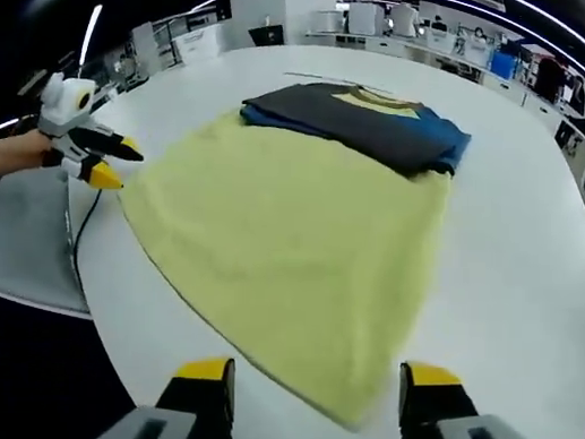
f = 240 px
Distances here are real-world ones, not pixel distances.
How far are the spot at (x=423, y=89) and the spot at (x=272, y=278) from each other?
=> about 0.55 metres
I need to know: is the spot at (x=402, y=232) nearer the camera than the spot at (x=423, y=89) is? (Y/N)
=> Y
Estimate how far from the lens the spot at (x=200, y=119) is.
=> about 0.38 metres
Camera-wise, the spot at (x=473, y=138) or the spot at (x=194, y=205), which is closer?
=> the spot at (x=194, y=205)
